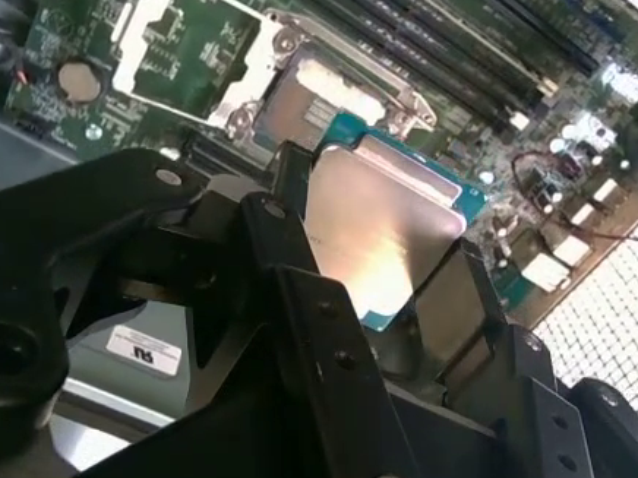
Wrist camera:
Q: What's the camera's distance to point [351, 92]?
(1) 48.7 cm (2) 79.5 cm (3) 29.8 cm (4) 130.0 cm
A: (3)
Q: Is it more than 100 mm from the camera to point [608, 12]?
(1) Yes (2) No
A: (1)
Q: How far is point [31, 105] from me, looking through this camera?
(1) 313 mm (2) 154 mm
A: (1)
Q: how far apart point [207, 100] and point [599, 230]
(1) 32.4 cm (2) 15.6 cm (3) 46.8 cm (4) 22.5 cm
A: (4)
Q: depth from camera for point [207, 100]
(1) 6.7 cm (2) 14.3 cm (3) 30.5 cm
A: (3)
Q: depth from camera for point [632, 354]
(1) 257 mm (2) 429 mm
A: (1)
